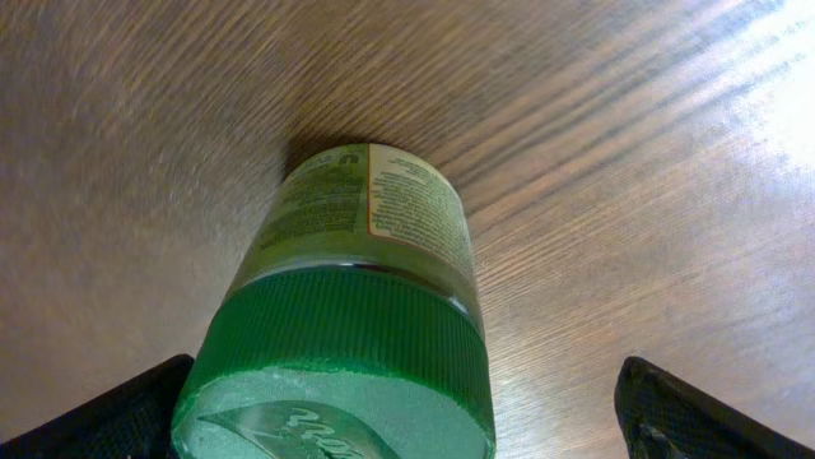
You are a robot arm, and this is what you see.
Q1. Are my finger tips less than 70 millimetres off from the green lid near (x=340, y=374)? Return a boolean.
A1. True

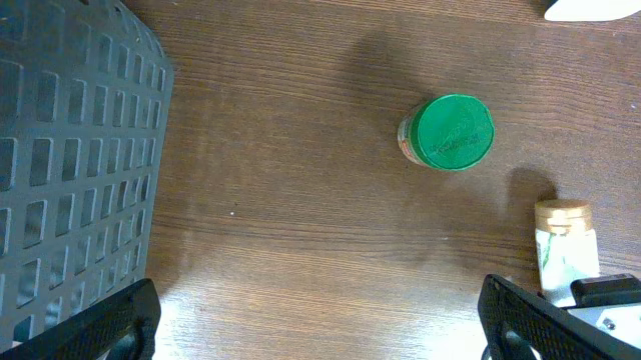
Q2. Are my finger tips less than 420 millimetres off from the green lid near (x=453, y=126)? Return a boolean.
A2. True

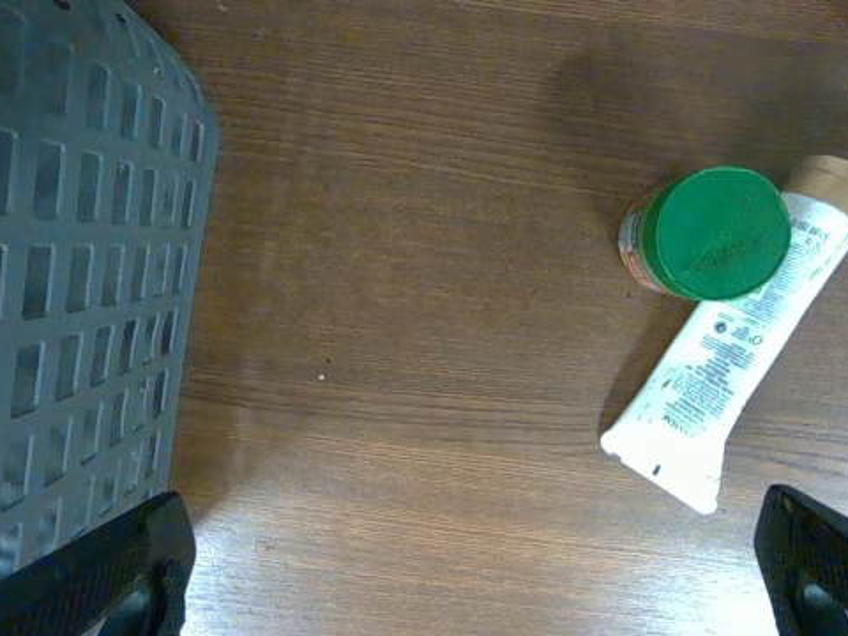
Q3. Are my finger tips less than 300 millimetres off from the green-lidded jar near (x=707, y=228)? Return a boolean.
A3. True

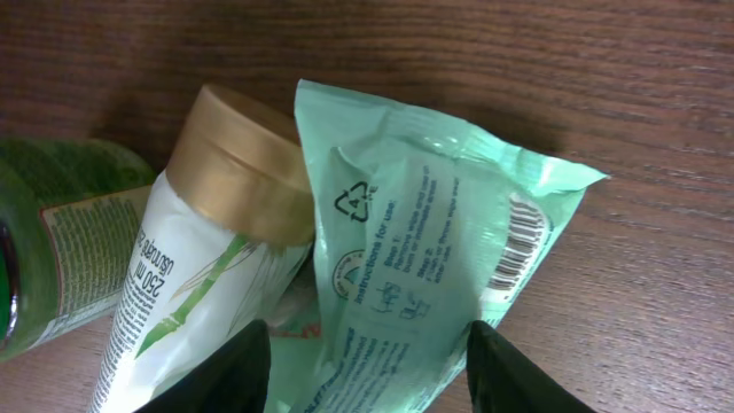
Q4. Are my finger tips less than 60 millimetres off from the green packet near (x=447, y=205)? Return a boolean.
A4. True

